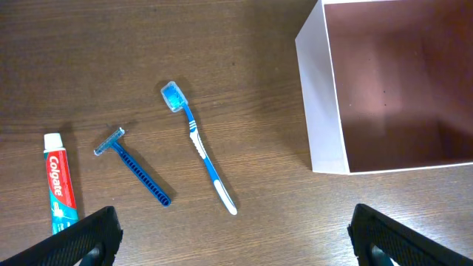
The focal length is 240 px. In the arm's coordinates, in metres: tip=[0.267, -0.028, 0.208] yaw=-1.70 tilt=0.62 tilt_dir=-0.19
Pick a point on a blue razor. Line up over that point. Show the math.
Blue razor: at (111, 142)
Going straight down, the gripper lands at: (229, 185)
Offset right in the picture ≈ -0.151 m
Offset up in the picture ≈ 0.052 m
Picture right, in the arm's axes = (cos(yaw), sin(yaw)) = (cos(-1.70), sin(-1.70)) = (-0.129, -0.992)
Picture up, in the arm's axes = (-sin(yaw), cos(yaw)) = (0.992, -0.129)
Move = offset right * picture right + offset up * picture up = -0.151 * (-0.129, -0.992) + 0.052 * (0.992, -0.129) = (0.071, 0.143) m
New position = tip + move = (0.267, -0.028) + (0.071, 0.143) = (0.338, 0.115) m
Length of the move = sqrt(0.071^2 + 0.143^2) = 0.160 m
Already lined up (within 0.02 m)? 0.160 >= 0.02, so no
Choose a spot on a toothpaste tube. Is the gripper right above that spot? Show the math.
Toothpaste tube: at (61, 194)
Going straight down, the gripper lands at: (229, 185)
Offset right in the picture ≈ -0.201 m
Offset up in the picture ≈ -0.011 m
Picture right, in the arm's axes = (cos(yaw), sin(yaw)) = (cos(-1.70), sin(-1.70)) = (-0.129, -0.992)
Picture up, in the arm's axes = (-sin(yaw), cos(yaw)) = (0.992, -0.129)
Move = offset right * picture right + offset up * picture up = -0.201 * (-0.129, -0.992) + (-0.011) * (0.992, -0.129) = (0.015, 0.201) m
New position = tip + move = (0.267, -0.028) + (0.015, 0.201) = (0.282, 0.173) m
Length of the move = sqrt(0.015^2 + 0.201^2) = 0.202 m
Lined up (within 0.02 m)? 0.202 >= 0.02, so no
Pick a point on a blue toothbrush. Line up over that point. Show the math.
Blue toothbrush: at (174, 99)
Going straight down, the gripper lands at: (229, 185)
Offset right in the picture ≈ -0.073 m
Offset up in the picture ≈ 0.110 m
Picture right, in the arm's axes = (cos(yaw), sin(yaw)) = (cos(-1.70), sin(-1.70)) = (-0.129, -0.992)
Picture up, in the arm's axes = (-sin(yaw), cos(yaw)) = (0.992, -0.129)
Move = offset right * picture right + offset up * picture up = -0.073 * (-0.129, -0.992) + 0.110 * (0.992, -0.129) = (0.119, 0.058) m
New position = tip + move = (0.267, -0.028) + (0.119, 0.058) = (0.386, 0.030) m
Length of the move = sqrt(0.119^2 + 0.058^2) = 0.132 m
Already lined up (within 0.02 m)? 0.132 >= 0.02, so no
